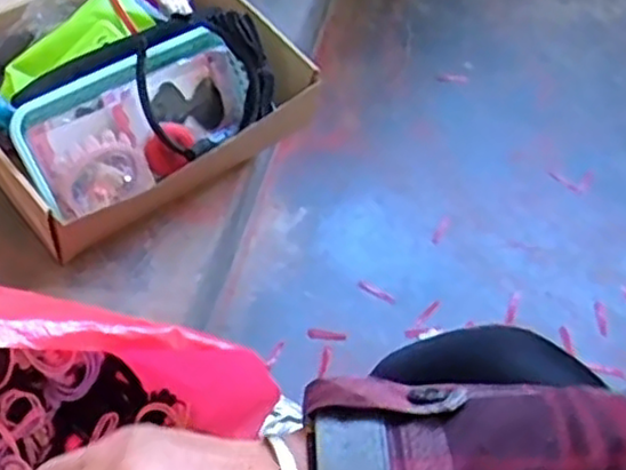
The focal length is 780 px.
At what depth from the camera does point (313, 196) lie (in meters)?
1.102

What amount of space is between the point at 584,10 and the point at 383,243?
0.667 meters

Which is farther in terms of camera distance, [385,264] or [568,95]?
[568,95]

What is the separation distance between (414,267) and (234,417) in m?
0.525

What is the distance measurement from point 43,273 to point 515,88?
87.0 centimetres

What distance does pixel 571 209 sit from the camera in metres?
1.157

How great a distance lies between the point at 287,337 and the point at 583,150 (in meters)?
0.582

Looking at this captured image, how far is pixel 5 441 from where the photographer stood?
526 mm

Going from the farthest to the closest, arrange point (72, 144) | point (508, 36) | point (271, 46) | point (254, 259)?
point (508, 36) > point (254, 259) > point (271, 46) > point (72, 144)

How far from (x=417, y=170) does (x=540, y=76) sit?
327 millimetres

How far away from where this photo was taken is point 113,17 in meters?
0.819

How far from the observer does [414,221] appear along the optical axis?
109.8 cm

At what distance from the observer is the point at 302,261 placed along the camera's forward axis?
1.007 m

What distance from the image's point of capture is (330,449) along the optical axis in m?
0.322

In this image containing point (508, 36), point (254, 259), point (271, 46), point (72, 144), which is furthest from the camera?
point (508, 36)

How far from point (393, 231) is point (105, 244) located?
45.7 centimetres

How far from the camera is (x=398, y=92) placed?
126.0cm

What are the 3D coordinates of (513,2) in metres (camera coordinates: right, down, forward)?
(0.354, -0.414, 1.456)

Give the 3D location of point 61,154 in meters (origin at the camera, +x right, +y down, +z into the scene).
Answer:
(-0.233, -0.074, 0.705)

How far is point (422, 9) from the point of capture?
1.413 meters

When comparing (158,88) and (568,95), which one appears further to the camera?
(568,95)

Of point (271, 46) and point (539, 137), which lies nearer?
point (271, 46)

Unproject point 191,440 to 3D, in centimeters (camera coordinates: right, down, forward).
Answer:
(-5.1, 8.6, 32.2)
